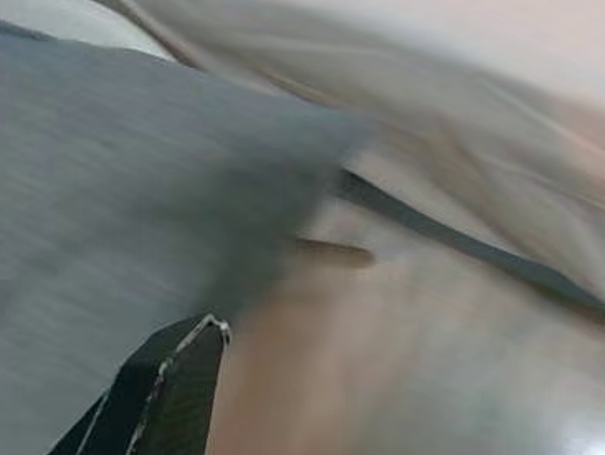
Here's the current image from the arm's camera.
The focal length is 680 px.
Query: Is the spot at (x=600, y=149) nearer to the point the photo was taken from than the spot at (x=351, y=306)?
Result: yes
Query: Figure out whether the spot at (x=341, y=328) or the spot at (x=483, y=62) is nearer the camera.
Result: the spot at (x=483, y=62)
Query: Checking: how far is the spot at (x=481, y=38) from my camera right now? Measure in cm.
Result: 29 centimeters
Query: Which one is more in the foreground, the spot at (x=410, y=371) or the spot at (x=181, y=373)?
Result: the spot at (x=181, y=373)
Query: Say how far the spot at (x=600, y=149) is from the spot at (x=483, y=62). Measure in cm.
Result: 7 centimeters
